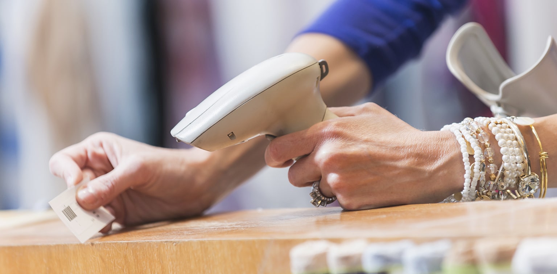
Determine the length of the beaded bracelet located at 477,152.
Answer: 0.061 m
will need to grip the bracelet stack located at 487,165, how wide is it
Answer: 0.080 m
From the camera, how far is the gold bangle bracelet located at 542,166?
Answer: 0.465 m
